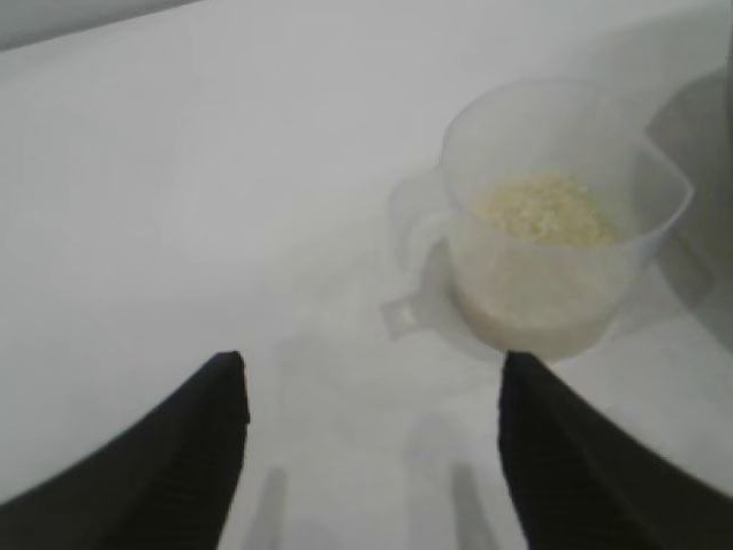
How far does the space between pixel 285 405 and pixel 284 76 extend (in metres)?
0.195

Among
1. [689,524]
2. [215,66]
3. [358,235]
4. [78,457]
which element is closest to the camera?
[689,524]

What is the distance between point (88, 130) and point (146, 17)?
0.349ft

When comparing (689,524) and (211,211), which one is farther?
(211,211)

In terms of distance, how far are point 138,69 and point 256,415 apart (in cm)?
23.3

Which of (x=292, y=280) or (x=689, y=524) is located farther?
(x=292, y=280)

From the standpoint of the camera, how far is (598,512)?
0.076m

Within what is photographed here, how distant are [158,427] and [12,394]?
17.0 cm

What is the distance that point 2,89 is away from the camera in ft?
1.130

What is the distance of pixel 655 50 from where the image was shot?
1.021 ft

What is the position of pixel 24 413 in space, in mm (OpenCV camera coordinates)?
(-124, 50, 220)

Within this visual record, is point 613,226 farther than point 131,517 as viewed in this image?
Yes

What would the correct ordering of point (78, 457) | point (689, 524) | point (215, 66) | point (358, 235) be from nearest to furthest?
1. point (689, 524)
2. point (78, 457)
3. point (358, 235)
4. point (215, 66)

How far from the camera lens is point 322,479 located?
19.6 cm

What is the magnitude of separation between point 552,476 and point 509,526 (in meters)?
0.101

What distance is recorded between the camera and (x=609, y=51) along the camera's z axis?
12.37 inches

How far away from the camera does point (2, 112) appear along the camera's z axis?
33.0 cm

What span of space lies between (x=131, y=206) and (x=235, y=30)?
145mm

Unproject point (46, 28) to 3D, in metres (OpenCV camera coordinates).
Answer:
(-0.206, -0.159, 0.385)

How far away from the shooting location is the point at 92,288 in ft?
0.828

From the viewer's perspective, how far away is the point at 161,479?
79 mm

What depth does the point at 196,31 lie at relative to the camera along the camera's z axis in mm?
362

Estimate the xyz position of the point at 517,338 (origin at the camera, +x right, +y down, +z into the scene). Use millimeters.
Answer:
(52, 22, 204)
